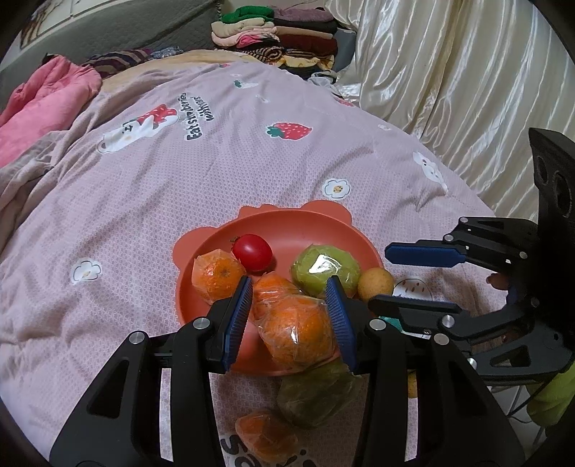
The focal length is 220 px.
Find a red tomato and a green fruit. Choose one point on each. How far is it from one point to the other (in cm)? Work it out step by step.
Red tomato: pixel (250, 248), depth ~ 17.1 cm
Green fruit: pixel (316, 263), depth ~ 14.6 cm
Difference across the image ~ 4.9 cm
Depth difference = 17.1 - 14.6 = 2.5 cm
Distance = sqrt(difference across the image**2 + depth difference**2) = sqrt(4.9**2 + 2.5**2) = 5.5 cm
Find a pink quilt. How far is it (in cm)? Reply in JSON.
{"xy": [166, 156], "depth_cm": 24.0}
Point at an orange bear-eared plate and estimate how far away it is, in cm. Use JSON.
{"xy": [320, 222], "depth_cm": 19.6}
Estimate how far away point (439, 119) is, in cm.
104.1
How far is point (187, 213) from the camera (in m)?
0.194
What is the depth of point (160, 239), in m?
0.172
